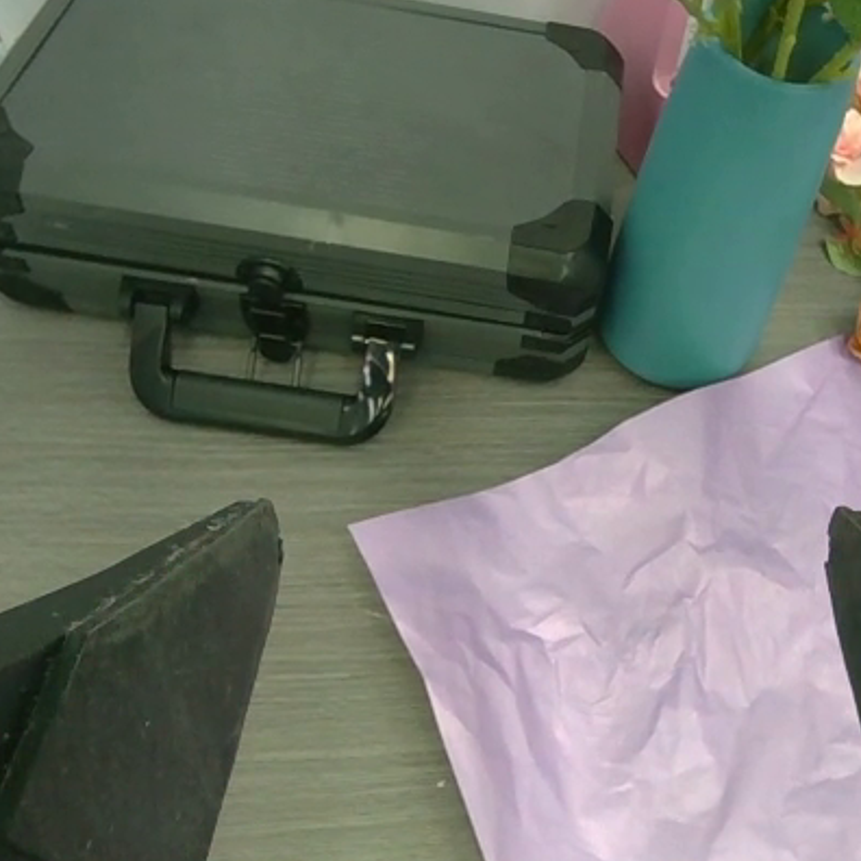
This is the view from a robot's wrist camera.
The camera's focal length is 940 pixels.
Q: Is a small rightward camera yaw a good way to centre the tall teal-blue cylindrical vase?
A: yes
Q: Should someone behind the camera, looking the same way, grab the tall teal-blue cylindrical vase with their left or right hand if they want to reach across their body?
A: left
